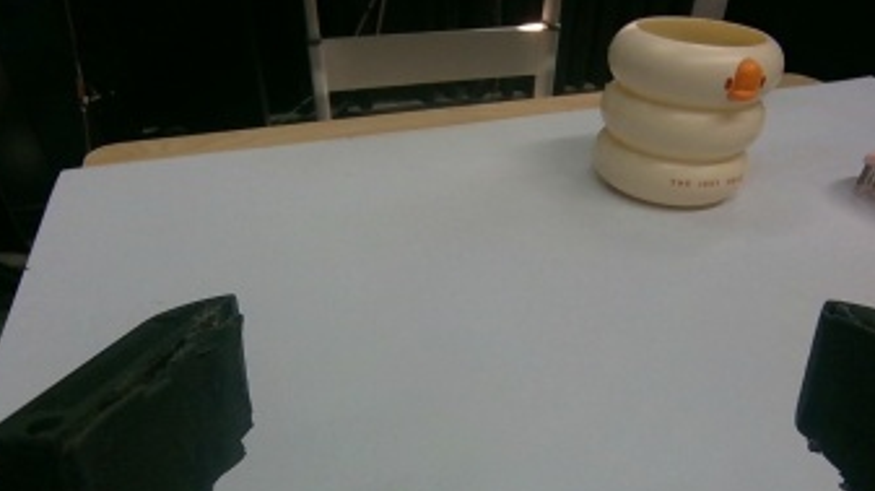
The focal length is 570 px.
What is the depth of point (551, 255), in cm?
32.0
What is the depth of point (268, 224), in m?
0.336
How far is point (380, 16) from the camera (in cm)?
183.0
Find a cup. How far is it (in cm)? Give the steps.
Pixel: (697, 66)
Edges: (604, 99), (763, 123)
Size in the image = sqrt((763 - 604)^2 + (123 - 99)^2) = 161 px
Real size ≈ 9.7 cm
Depth = focal length * real size / size in the image = 570 * 9.7 / 161 = 34.3 cm
